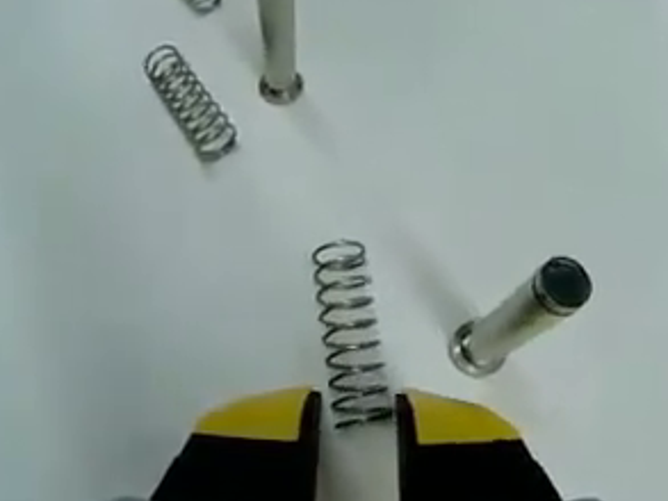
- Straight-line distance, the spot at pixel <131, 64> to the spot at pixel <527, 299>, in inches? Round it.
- Roughly 7 in.
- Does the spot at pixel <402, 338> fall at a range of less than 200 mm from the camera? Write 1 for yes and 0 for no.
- 1
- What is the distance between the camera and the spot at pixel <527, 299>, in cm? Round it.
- Roughly 9 cm.
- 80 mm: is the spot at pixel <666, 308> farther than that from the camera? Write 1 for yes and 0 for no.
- 1
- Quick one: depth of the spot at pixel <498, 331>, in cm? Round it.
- Roughly 11 cm.
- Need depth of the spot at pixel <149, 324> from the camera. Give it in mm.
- Roughly 138 mm.
